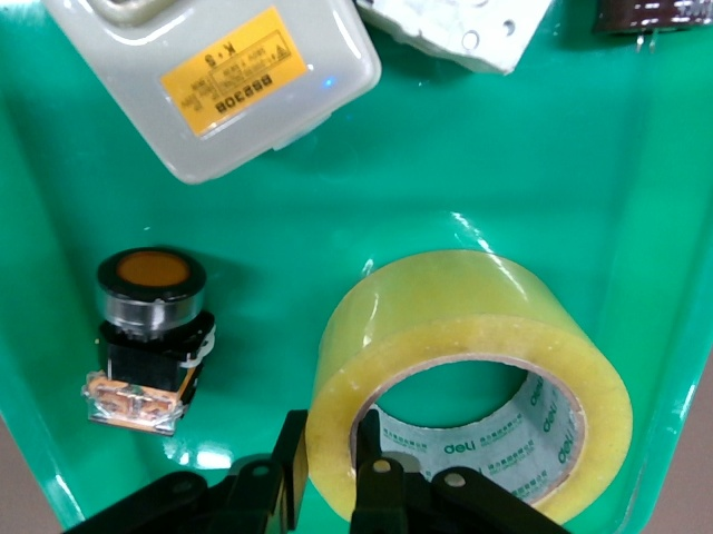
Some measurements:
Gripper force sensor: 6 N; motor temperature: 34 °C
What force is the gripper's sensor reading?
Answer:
6 N
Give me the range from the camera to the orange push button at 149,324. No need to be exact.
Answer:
The camera is 143 millimetres from the orange push button at 149,324.
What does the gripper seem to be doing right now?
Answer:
It seems to be grasping the side of a roll of tape in a green tray.
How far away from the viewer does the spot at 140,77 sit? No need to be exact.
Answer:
93 millimetres from the camera.
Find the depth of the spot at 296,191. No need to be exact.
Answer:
155 millimetres.
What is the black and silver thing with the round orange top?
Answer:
A push button switch
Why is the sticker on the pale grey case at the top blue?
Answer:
The sticker on that case is actually yellow-orange, not blue.
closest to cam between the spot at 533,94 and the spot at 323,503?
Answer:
Should be the spot at 533,94.
